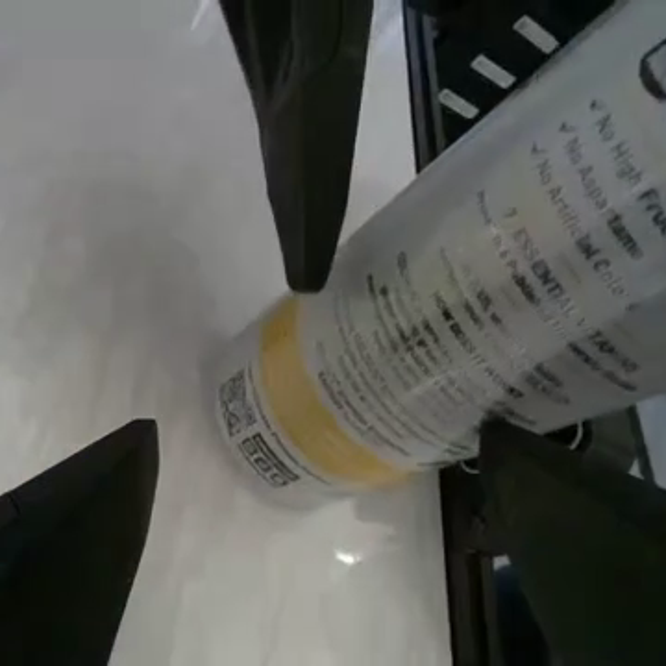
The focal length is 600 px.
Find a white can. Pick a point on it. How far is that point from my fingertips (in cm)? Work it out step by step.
Where the fingertips would meet: at (320, 443), depth ≈ 11.0 cm
White can: at (602, 259), depth ≈ 8.4 cm
Ahead = object depth − fingertip depth = 8.4 − 11.0 = -2.6 cm
Right of the fingertips ≈ 3.8 cm
Down from the fingertips ≈ -3.0 cm
Distance = √(ahead² + right² + down²) = √((-2.6)² + 3.8² + (-3.0)²) = 5.5 cm
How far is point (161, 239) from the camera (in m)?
0.19
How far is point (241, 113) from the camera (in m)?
0.23
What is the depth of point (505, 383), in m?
0.10
